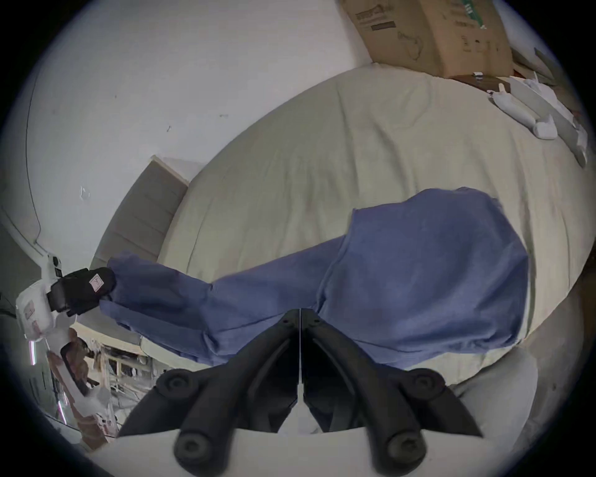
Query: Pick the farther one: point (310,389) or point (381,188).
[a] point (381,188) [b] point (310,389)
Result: a
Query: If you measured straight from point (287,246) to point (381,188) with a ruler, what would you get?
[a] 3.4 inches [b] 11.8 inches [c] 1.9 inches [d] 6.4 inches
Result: d
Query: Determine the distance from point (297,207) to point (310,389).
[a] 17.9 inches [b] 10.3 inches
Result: b
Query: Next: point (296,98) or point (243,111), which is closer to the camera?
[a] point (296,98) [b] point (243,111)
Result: a
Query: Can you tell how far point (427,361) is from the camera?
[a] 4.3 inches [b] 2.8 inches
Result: a
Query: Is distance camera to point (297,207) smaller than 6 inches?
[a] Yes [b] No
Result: b
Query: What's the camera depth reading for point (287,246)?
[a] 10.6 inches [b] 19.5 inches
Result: a
